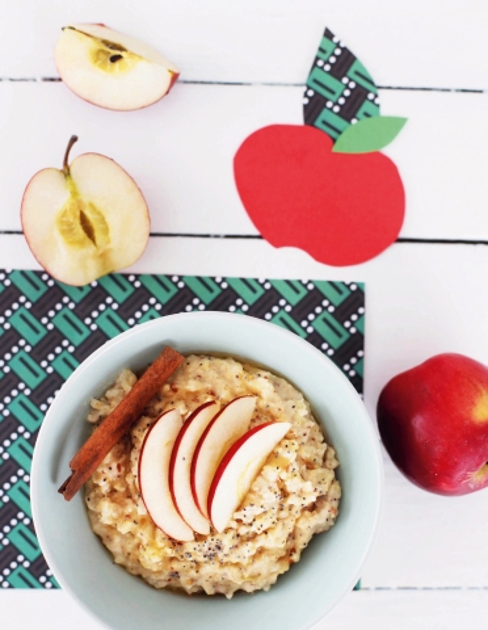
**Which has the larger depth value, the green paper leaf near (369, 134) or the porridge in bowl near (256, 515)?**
The green paper leaf

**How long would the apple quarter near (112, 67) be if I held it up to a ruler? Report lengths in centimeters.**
Roughly 6.3cm

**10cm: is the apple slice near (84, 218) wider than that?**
No

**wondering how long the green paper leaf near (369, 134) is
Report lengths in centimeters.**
Roughly 4.3cm

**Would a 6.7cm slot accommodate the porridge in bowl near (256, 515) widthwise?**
No

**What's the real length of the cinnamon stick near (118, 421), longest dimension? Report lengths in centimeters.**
Roughly 8.7cm

